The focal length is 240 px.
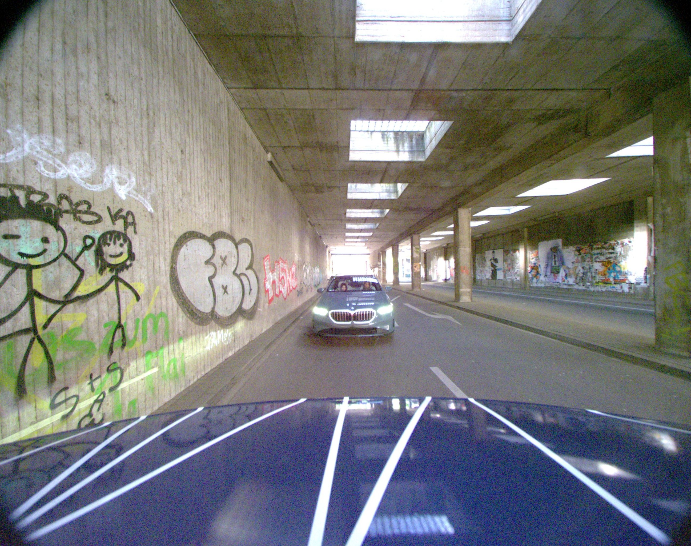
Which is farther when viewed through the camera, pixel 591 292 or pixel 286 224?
pixel 591 292

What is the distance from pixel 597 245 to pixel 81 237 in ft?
61.8

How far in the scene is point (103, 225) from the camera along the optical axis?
218 cm

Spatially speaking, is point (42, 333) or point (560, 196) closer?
point (42, 333)

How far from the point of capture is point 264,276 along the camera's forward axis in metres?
6.47

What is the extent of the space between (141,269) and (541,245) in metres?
20.7

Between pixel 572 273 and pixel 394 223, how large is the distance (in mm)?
10775

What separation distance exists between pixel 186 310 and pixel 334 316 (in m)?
2.67

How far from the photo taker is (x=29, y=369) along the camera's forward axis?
1633 mm

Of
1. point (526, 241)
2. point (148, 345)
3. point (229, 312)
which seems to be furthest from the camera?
point (526, 241)

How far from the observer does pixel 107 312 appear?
7.21 ft

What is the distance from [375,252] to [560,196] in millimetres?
27630

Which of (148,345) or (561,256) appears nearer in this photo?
(148,345)

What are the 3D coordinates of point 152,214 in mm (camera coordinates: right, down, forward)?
(-2195, -687, 2741)

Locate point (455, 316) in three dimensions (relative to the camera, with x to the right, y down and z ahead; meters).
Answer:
(3.90, 1.45, 8.74)

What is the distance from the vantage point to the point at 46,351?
5.69 ft

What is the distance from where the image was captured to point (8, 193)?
1557 mm

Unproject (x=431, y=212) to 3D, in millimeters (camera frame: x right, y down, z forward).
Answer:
(4632, -3439, 13240)

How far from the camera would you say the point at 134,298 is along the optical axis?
247cm

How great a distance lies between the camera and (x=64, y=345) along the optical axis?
6.05 ft

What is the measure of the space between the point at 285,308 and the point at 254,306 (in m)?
3.00

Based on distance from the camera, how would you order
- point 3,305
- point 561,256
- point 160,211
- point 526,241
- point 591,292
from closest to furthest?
point 3,305 → point 160,211 → point 591,292 → point 561,256 → point 526,241

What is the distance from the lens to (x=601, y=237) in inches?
496
